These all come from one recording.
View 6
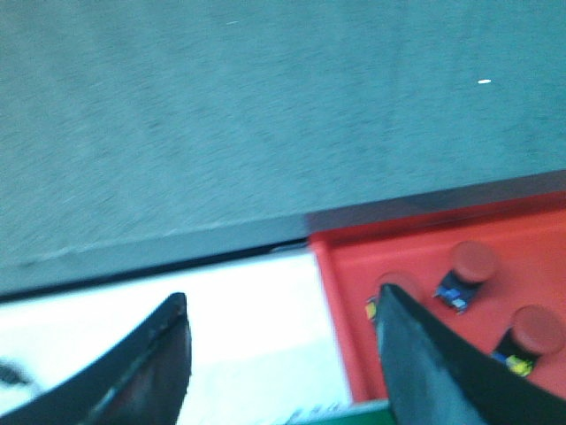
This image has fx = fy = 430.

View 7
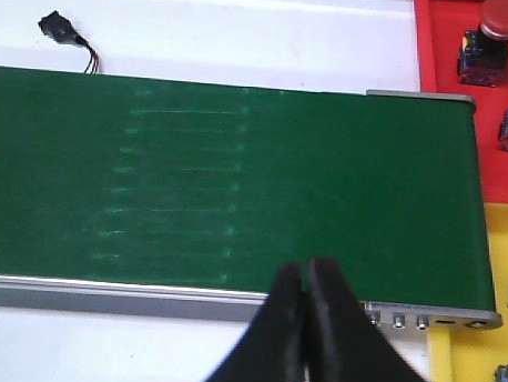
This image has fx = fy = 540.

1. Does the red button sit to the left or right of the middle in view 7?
right
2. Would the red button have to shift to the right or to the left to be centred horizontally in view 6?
left
